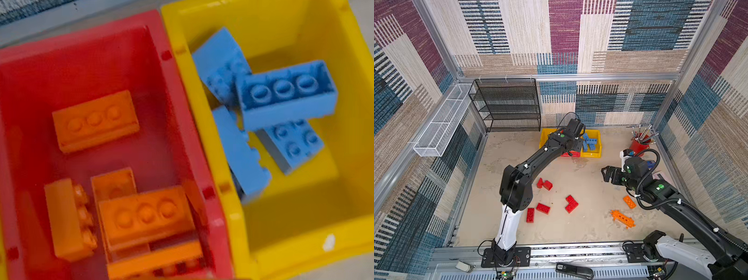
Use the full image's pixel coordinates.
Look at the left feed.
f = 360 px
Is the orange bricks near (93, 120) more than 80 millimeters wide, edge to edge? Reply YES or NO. NO
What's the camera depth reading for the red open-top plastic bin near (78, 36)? ~232 millimeters
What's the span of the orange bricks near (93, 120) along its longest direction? ~63 millimeters
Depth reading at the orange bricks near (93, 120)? ~283 millimeters
